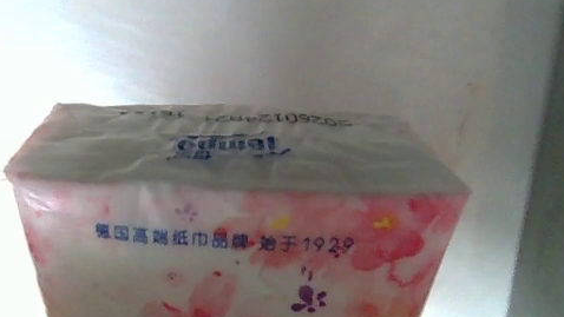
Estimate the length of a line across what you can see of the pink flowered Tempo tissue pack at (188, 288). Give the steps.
Real size ≈ 4.8 cm
Edge pixels: (39, 288), (430, 288)
Size in the image = 430 - 39 = 391 px
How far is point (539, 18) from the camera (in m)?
0.100
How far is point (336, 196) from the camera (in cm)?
4.8
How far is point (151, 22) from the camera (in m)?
0.113
